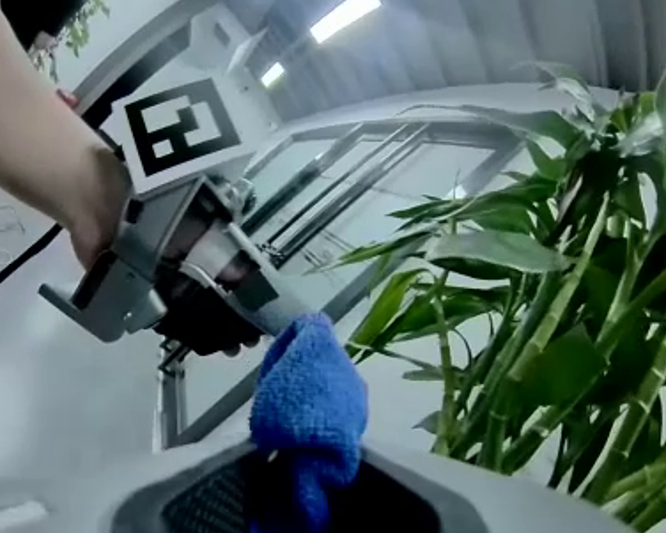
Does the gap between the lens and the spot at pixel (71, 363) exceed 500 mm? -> Yes
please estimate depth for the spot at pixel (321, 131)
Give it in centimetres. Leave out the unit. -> 348.1
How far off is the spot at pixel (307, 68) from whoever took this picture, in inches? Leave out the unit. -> 145.7
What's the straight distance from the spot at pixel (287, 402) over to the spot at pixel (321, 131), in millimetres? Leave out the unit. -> 3880
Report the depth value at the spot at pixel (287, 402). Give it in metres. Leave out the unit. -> 0.075
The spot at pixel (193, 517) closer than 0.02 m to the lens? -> No
